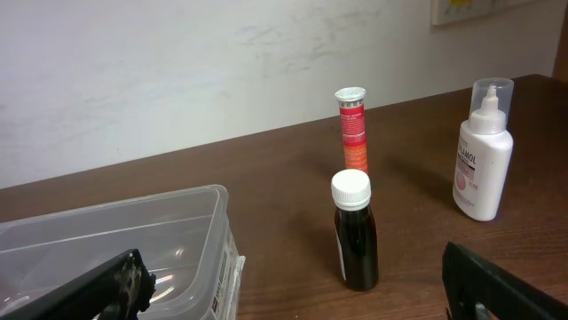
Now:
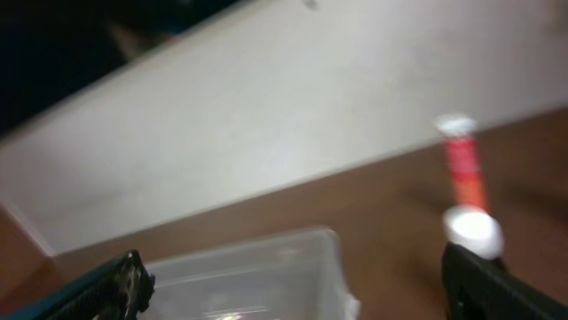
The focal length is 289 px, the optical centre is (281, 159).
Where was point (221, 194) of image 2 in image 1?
[110, 151]
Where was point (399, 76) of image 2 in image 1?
[310, 46]
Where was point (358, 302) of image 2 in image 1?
[242, 258]
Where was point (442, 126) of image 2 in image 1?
[339, 93]
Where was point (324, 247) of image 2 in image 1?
[213, 202]
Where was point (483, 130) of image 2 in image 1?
[374, 109]
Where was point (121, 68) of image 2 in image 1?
out of view
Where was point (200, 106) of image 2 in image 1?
[85, 43]
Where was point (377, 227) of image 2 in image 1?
[273, 189]
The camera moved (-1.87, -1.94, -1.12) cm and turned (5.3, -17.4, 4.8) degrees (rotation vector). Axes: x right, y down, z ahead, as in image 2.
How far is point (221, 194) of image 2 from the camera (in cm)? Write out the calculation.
In image 1: (110, 151)
Lens distortion: small
With the camera's turn undone = (110, 151) rotated by (-5.3, 17.4, -4.8) degrees = (214, 187)
Parallax in x = 214 − 221 = -7 px, too small to triangulate
Estimated depth ≈ 73.1 cm
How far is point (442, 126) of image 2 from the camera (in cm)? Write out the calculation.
In image 1: (339, 93)
Lens distortion: small
With the camera's turn undone = (339, 93) rotated by (-5.3, 17.4, -4.8) degrees = (432, 106)
Parallax in y = 106 − 126 = -20 px
Pixels from centre = 106 − 159 = -53 px
Depth = (focal length × move down − pixels from centre × move ahead) ÷ parallax = (289 × (-1.94) − (-53) × (-1.12)) ÷ (-20) = (-560.66 − 59.36) ÷ (-20) = -620.02 ÷ (-20) = 31.0 cm
